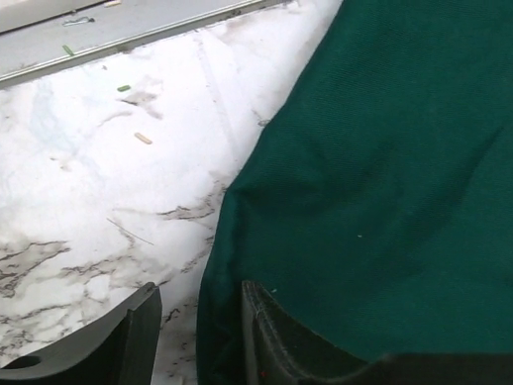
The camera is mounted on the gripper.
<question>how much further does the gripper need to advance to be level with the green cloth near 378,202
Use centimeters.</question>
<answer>2.4cm</answer>
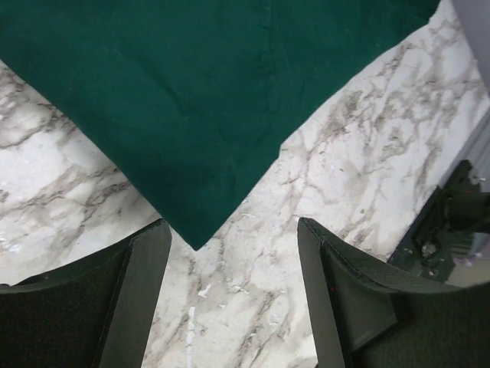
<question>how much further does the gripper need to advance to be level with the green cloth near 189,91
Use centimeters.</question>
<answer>12.5cm</answer>
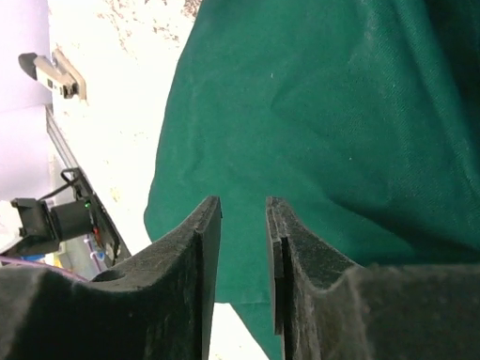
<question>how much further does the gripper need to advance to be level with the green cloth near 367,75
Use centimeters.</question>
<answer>2.5cm</answer>
